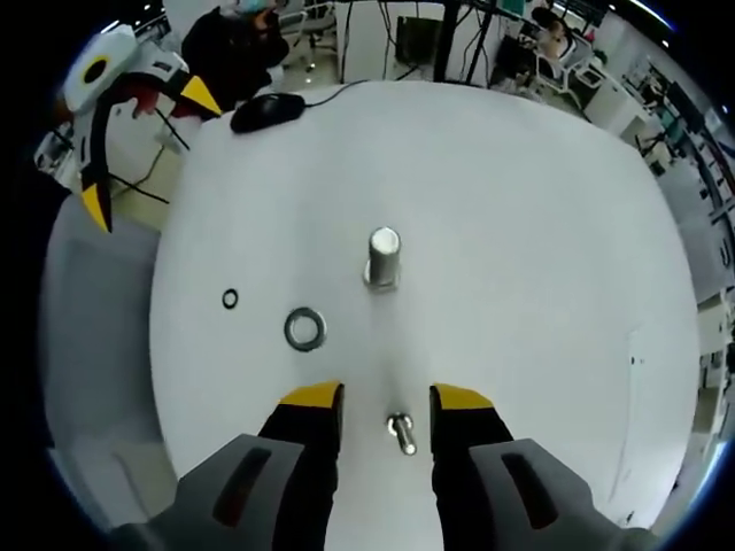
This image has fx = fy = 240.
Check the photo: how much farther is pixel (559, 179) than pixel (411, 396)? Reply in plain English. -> The gap is 7.0 centimeters.
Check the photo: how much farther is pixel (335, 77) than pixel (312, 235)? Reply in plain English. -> The gap is 121.6 centimeters.
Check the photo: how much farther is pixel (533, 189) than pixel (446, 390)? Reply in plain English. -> The gap is 13.7 centimeters.
